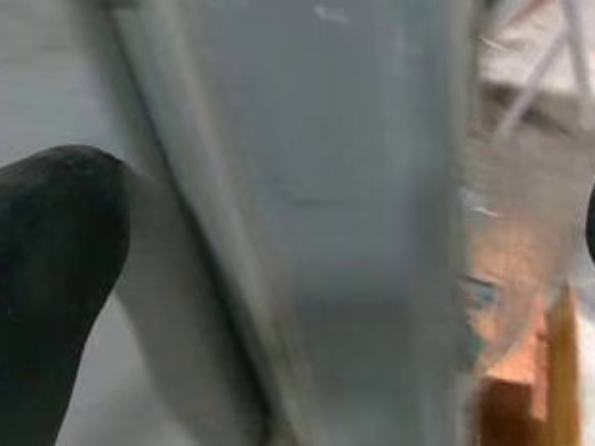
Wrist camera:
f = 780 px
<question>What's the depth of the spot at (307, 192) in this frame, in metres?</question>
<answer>It's 0.11 m away.</answer>
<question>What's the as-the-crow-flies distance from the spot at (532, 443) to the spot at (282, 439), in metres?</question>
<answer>My estimate is 0.70 m.</answer>
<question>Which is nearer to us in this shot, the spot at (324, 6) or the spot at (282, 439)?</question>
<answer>The spot at (324, 6), I think.</answer>
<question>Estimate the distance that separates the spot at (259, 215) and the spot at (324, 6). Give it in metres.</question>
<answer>Estimated: 0.03 m.</answer>
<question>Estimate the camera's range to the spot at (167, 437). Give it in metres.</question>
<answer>I'd estimate 0.16 m.</answer>
